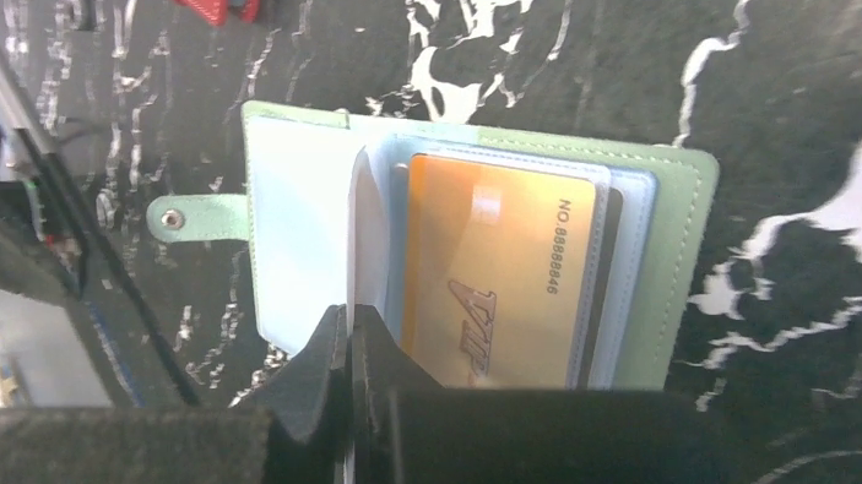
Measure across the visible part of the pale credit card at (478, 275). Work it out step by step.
True size ~ 4.9 cm
Endpoints: (405, 266), (582, 289)
Apparent size = sqrt((582 - 405)**2 + (289 - 266)**2) = 178 px
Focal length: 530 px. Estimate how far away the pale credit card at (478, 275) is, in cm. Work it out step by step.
Distance from the camera = focal length * true size / apparent size = 530 * 4.9 / 178 = 14.6 cm
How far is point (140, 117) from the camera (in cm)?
32.7
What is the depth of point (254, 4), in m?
0.222
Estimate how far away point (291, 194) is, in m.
0.194
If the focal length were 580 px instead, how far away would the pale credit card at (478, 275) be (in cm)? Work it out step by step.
Distance from the camera = focal length * true size / apparent size = 580 * 4.9 / 178 = 16.0 cm
